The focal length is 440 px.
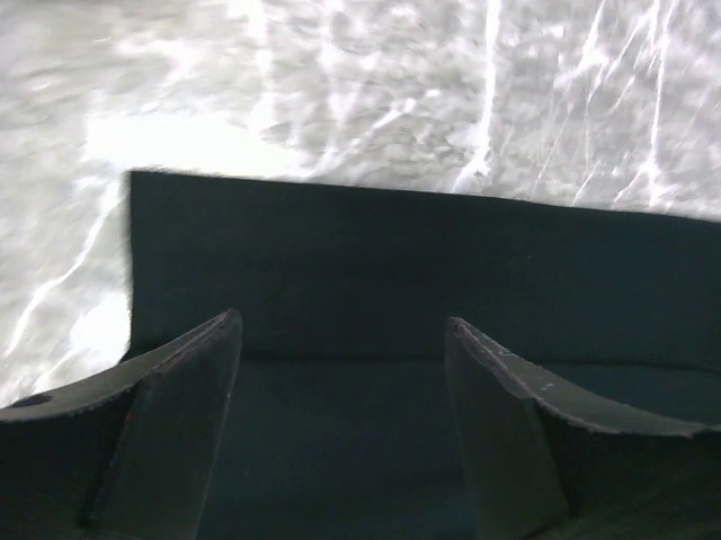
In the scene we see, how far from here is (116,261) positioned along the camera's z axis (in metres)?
0.23

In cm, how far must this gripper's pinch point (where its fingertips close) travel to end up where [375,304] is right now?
10.5

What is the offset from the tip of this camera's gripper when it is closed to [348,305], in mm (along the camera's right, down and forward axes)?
(0, 1, 101)

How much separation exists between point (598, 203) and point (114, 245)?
0.28m

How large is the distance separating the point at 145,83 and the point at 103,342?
0.454 ft

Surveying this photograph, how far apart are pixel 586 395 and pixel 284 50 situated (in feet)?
0.70

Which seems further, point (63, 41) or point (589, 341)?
point (589, 341)

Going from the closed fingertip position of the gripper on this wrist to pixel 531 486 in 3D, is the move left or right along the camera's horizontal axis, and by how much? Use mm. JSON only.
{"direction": "right", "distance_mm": 36}

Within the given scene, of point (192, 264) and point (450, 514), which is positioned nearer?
point (192, 264)

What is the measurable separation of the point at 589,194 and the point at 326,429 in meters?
0.21

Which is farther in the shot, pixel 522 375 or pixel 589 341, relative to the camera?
pixel 589 341

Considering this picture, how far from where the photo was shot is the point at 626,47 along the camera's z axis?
0.25 metres

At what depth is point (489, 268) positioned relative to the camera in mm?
259

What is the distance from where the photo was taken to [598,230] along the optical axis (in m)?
0.26

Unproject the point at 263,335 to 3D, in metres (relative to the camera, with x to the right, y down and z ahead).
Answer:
(-0.054, 0.035, 0.247)

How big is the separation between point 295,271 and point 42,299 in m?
0.13

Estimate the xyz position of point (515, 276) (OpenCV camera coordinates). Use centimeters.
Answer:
(9.3, 0.2, 26.2)

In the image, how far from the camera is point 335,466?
27.0 cm

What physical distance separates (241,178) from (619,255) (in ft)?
0.75

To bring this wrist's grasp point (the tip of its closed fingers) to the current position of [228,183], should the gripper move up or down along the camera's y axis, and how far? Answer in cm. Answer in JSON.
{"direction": "up", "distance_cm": 6.4}

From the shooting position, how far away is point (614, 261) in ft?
0.88

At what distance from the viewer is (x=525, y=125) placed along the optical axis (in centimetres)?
25.0

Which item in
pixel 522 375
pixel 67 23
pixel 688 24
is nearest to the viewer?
pixel 522 375

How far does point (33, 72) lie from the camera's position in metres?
0.21

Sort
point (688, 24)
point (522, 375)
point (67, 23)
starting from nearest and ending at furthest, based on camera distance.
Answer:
point (522, 375) < point (67, 23) < point (688, 24)

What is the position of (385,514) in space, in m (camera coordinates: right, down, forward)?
(0.017, 0.156, 0.283)

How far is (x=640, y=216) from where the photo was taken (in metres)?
0.27
